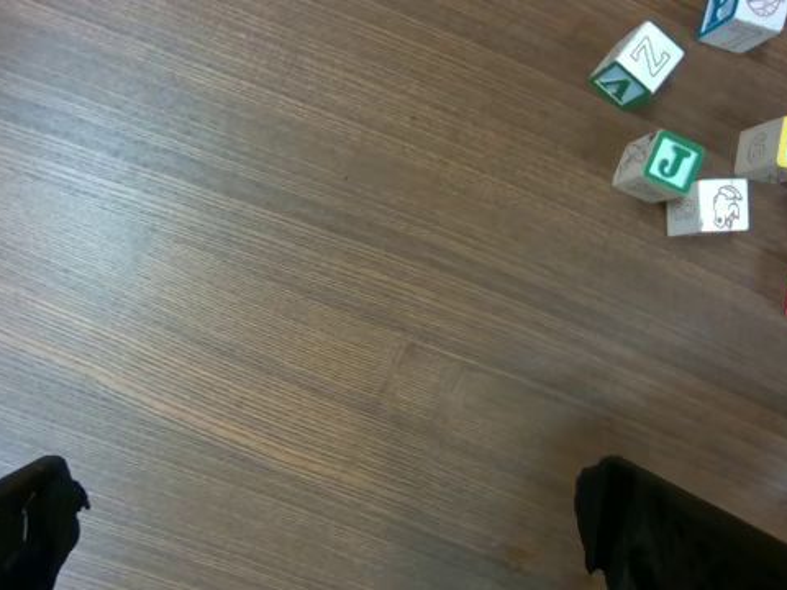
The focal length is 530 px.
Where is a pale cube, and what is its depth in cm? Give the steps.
Position in the image: (712, 212)
Edges: (705, 180), (709, 232)
Size in the image = √((709 - 705)² + (232 - 180)²) = 52 px
Actual size ≈ 3.1 cm
Distance from the camera = focal length × actual size / size in the image = 530 × 3.1 / 52 = 31.6 cm
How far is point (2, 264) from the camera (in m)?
0.31
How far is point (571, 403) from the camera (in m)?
0.33
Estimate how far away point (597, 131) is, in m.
0.33
